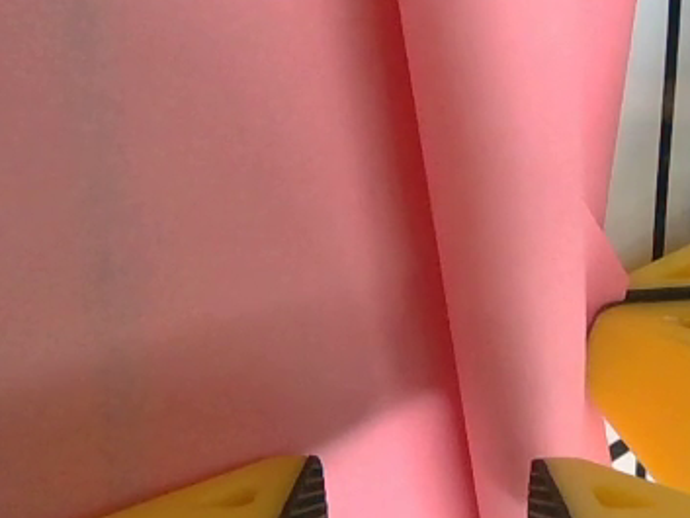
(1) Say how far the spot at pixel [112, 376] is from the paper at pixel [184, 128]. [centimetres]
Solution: Approx. 2.5 cm
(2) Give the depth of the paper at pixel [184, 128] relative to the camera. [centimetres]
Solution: Approx. 7.7 cm
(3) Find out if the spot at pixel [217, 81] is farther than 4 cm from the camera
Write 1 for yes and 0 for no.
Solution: 1
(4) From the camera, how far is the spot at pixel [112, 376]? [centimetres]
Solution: Approx. 7.9 cm
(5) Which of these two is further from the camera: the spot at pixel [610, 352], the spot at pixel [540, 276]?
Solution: The spot at pixel [610, 352]
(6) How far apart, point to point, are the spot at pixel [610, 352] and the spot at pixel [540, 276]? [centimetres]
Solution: Approx. 3.1 cm
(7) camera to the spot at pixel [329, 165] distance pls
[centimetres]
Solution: Approx. 8.9 cm
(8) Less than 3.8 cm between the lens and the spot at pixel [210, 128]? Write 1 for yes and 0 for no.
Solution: 0
